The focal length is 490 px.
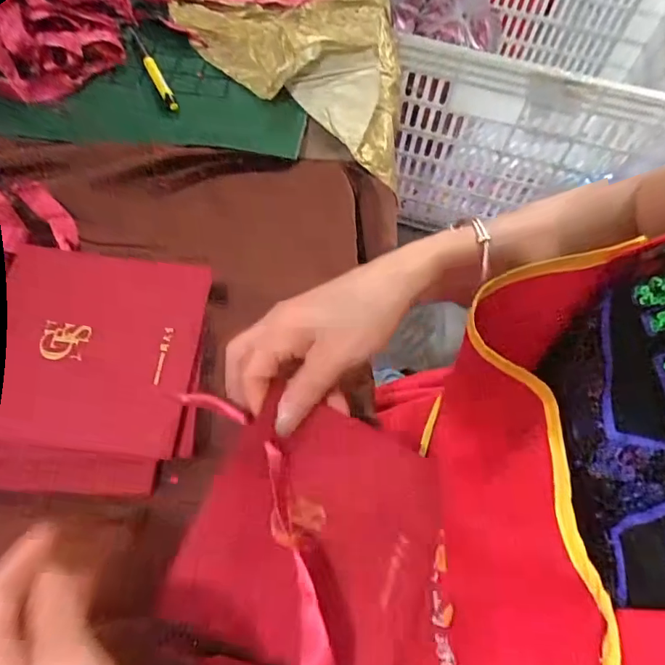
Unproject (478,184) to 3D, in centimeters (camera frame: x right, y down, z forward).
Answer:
(30.0, -30.4, 100.3)

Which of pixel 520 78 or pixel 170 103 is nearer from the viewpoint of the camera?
pixel 170 103

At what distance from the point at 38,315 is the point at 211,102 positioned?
0.277 metres

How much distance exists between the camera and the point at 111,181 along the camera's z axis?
1.373 ft

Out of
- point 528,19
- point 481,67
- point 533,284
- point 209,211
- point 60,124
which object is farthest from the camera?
point 528,19

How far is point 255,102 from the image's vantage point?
0.485 metres

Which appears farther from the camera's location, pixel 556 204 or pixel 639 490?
pixel 556 204

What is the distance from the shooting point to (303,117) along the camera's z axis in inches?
19.08

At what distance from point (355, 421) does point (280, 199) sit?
23.1 cm

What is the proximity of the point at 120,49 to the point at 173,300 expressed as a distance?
1.046 ft

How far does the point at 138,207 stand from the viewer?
1.388 ft

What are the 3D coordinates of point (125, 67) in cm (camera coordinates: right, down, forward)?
(-20.9, -26.7, 49.1)

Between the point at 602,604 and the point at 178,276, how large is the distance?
306 millimetres

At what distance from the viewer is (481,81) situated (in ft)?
2.570

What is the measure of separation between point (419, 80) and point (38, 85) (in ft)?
1.872

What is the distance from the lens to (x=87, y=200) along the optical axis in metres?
0.415

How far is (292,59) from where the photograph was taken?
1.562 ft

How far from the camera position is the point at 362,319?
0.272 meters

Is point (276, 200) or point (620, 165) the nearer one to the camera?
point (276, 200)

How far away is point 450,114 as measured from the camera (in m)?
0.850

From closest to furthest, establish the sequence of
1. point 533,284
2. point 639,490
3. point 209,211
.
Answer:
point 639,490
point 533,284
point 209,211

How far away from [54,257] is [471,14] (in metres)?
1.132

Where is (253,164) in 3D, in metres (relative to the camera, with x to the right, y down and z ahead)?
(-0.071, -0.151, 0.439)
